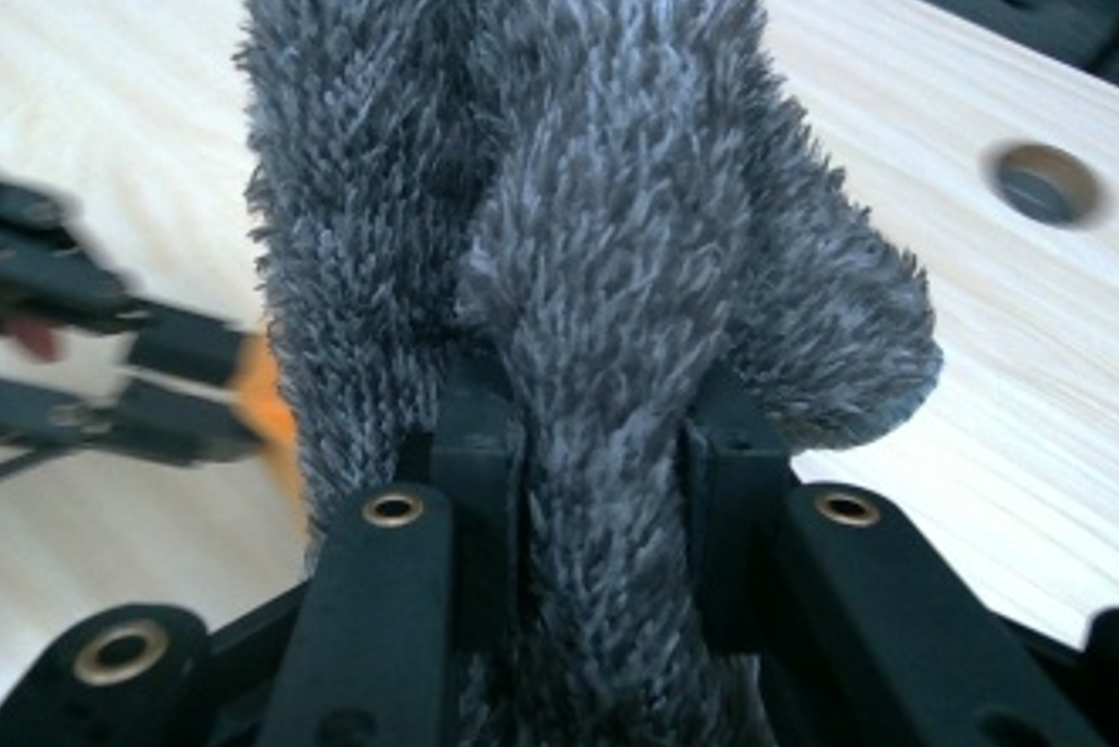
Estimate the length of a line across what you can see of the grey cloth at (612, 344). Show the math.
Physical span ≈ 9.0 cm
Edges: (275, 344), (938, 344)
Span in the image = 938 - 275 = 663 px
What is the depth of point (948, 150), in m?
0.33
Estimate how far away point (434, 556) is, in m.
0.06
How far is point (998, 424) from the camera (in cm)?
26.3
